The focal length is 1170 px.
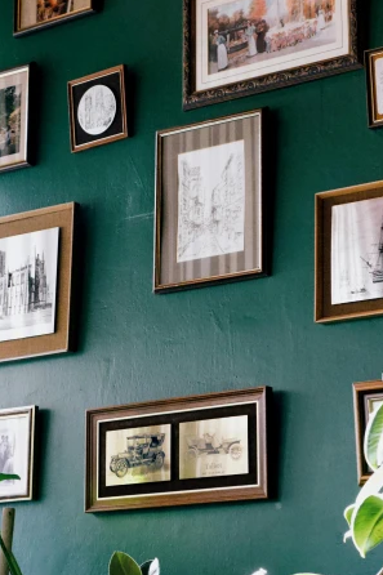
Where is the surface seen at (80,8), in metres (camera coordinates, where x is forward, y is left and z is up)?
(3.58, 0.34, 0.86)

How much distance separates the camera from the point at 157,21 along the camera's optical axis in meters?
3.43

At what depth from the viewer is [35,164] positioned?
3.59 metres

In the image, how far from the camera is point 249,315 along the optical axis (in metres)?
3.06

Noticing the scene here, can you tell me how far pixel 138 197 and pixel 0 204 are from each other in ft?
1.75

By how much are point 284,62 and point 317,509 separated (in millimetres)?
1185

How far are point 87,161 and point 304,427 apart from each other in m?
1.09

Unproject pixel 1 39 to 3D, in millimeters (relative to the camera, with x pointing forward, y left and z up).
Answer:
(3789, 615, 805)

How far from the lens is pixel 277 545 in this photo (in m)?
2.89

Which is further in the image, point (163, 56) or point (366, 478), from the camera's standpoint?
point (163, 56)

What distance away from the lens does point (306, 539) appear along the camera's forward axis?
2849 mm

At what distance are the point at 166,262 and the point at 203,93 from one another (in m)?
0.49

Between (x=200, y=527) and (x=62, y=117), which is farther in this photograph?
(x=62, y=117)

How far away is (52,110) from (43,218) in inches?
14.1

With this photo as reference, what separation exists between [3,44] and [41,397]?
1.18 m

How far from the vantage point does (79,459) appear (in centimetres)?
329

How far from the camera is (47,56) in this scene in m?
3.66

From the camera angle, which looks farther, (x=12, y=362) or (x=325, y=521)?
(x=12, y=362)

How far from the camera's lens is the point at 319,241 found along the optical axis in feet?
9.69

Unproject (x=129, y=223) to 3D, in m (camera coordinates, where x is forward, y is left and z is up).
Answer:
(3.34, 0.18, 0.18)

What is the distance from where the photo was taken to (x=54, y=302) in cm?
340
